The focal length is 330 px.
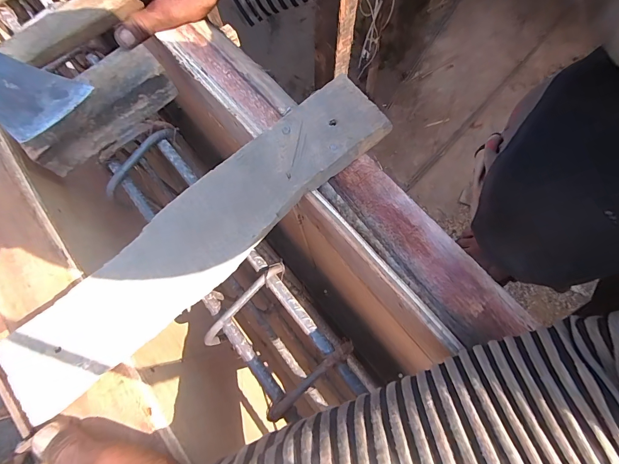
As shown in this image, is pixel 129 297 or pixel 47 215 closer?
pixel 129 297

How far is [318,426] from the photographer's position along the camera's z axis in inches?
7.91

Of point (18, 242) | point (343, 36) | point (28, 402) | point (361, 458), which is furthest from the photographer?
point (343, 36)

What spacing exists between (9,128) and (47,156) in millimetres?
83

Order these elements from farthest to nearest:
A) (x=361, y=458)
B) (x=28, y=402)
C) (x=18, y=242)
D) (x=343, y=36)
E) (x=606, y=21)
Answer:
(x=343, y=36)
(x=18, y=242)
(x=28, y=402)
(x=606, y=21)
(x=361, y=458)

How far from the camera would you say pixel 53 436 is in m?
0.233

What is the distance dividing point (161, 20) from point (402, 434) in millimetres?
401

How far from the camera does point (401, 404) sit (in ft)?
0.632

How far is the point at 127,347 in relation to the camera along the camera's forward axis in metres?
0.250

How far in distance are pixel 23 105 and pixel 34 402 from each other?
0.702 feet

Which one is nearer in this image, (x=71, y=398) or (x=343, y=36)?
(x=71, y=398)

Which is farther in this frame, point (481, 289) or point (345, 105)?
point (345, 105)

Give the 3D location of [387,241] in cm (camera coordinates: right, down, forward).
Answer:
(6.5, 0.7, 26.5)

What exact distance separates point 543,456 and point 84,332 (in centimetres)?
29.1

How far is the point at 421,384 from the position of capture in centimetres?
19.8

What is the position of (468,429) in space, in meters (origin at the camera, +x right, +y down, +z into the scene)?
(0.083, 0.101, 0.167)

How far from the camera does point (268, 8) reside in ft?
1.166

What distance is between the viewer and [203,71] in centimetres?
31.9

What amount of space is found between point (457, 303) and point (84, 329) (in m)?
0.278

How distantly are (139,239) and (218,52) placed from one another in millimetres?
198

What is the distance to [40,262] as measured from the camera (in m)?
0.286

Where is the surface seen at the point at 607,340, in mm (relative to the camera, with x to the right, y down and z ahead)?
(157, 57, 166)

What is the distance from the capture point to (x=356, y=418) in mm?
194
